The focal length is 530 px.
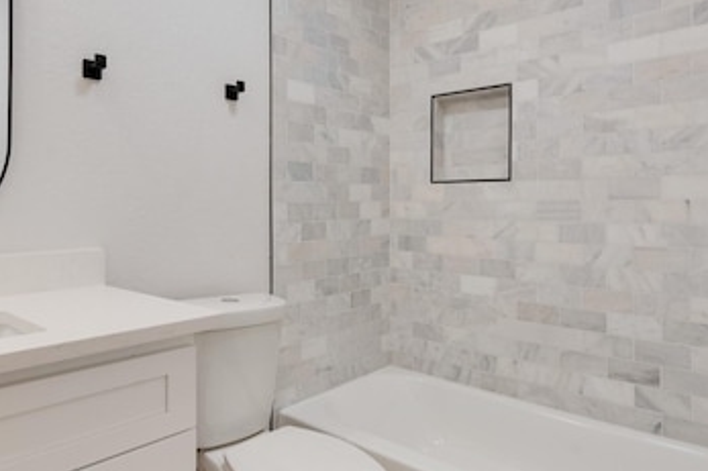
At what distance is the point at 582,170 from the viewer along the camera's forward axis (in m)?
2.02

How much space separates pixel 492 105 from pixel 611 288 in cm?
85

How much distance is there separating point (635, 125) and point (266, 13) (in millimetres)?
1354

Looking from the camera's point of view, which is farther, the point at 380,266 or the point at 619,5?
the point at 380,266

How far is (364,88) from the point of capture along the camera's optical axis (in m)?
2.36

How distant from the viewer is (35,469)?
0.80m

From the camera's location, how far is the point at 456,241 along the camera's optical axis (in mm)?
2346

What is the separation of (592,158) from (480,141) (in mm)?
471

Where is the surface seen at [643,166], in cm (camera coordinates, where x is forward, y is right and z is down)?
(191, 96, -24)

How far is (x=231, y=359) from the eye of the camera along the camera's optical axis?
1486 millimetres

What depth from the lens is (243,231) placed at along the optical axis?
1860mm

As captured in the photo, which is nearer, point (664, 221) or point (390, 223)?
point (664, 221)

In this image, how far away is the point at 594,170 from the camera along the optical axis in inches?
78.7

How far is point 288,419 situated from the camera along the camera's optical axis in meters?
1.95

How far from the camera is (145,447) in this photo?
949mm

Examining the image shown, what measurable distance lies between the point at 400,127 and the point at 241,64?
0.91 meters

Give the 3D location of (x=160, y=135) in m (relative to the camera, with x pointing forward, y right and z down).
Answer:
(1.58, -0.61, -0.32)

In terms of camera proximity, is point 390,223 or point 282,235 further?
point 390,223

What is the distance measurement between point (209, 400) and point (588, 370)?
4.49ft

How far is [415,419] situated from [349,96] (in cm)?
140

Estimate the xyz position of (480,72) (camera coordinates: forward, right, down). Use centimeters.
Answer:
(224, 51, -68)
